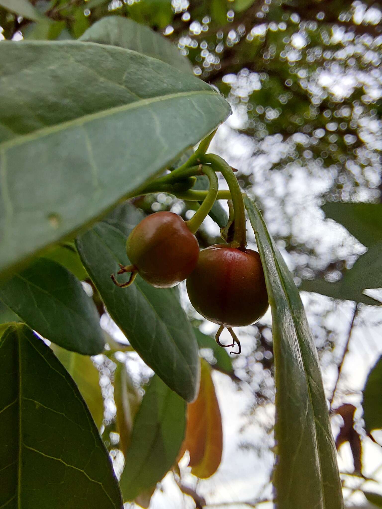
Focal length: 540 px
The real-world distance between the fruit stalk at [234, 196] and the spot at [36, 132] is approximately 3 cm.
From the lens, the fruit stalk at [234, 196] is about 7 cm away.
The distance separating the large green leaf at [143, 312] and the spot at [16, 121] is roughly 4 cm.
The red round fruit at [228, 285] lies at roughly 7 cm from the camera.
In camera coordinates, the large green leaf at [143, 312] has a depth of 9 cm.
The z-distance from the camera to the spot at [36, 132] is 5 cm.
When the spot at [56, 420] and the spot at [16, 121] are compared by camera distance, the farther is the spot at [56, 420].
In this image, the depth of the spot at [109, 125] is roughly 5 cm.
